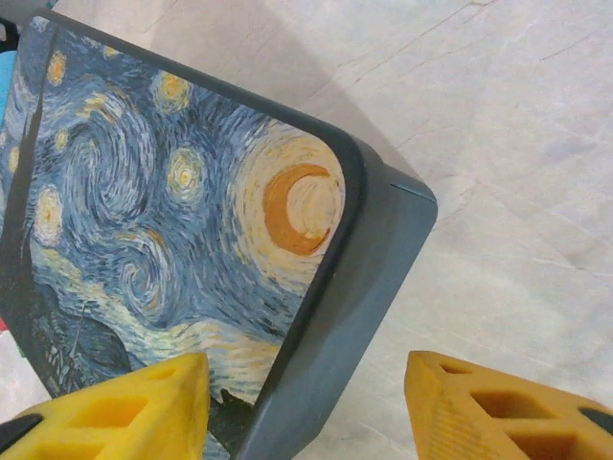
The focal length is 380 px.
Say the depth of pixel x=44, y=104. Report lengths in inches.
5.7 in

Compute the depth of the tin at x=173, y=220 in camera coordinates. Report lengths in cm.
10.7 cm

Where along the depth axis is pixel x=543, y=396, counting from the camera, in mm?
67 mm

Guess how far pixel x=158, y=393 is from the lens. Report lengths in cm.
7.1 cm

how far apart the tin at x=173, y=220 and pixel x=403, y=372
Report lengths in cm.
10.2 cm

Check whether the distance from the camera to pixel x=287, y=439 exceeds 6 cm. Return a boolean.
true

